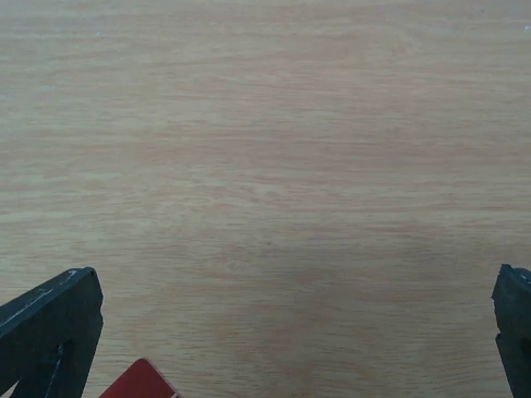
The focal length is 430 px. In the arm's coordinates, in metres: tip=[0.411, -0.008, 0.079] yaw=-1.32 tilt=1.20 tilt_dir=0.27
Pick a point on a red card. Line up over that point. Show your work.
Red card: pixel (140, 387)
Spot straight below the gripper: (303, 376)
Gap right in the image: about -0.056 m
Gap up in the image: about -0.004 m
Image right, in the arm's axes = (cos(yaw), sin(yaw)) = (cos(-1.32), sin(-1.32)) = (0.248, -0.969)
Image up, in the arm's axes = (-sin(yaw), cos(yaw)) = (0.969, 0.248)
Move = gap right * image right + gap up * image up = -0.056 * (0.248, -0.969) + (-0.004) * (0.969, 0.248) = (-0.018, 0.053) m
Goal = tip + move = (0.411, -0.008) + (-0.018, 0.053) = (0.393, 0.045) m
Length of the move = sqrt((-0.018)^2 + 0.053^2) = 0.056 m
Lined up before moving (within 0.02 m)? 0.056 >= 0.02, so no
